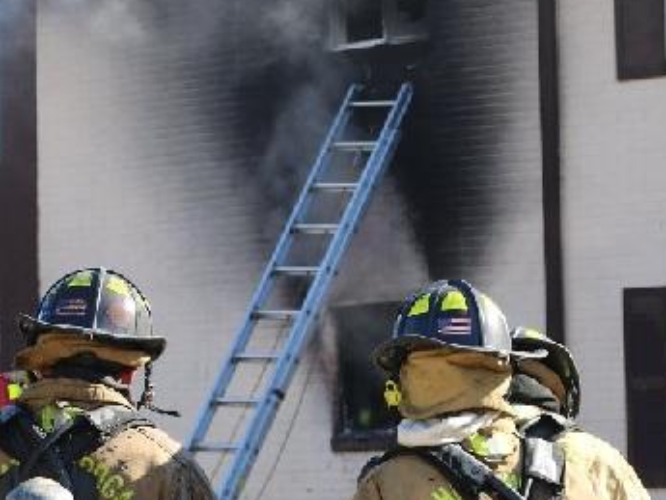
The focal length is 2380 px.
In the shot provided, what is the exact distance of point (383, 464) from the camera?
551 centimetres

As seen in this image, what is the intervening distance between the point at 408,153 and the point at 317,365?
1681mm

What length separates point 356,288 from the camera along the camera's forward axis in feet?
55.3

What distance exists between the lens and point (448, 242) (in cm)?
1636

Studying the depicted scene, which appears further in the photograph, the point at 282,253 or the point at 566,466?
the point at 282,253

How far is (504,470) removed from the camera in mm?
5486

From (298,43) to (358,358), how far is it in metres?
2.34

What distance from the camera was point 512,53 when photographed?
16.2 meters

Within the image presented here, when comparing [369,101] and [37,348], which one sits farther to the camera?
[369,101]

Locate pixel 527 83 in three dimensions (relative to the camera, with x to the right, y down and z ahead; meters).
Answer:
(1.32, -1.13, 16.10)

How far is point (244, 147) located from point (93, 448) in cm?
1143

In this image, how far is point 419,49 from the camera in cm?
1668

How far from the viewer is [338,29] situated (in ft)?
56.6

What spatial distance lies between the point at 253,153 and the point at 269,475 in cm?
234

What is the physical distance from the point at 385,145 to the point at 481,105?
2.37ft

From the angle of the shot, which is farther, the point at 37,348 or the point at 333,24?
the point at 333,24

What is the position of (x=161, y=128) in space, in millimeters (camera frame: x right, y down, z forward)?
(-1287, -912, 17881)

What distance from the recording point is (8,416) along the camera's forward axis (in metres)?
6.19

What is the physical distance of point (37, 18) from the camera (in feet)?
61.1

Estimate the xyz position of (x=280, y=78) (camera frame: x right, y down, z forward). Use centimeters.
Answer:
(-38, -125, 1737)

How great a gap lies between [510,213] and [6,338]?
182 inches
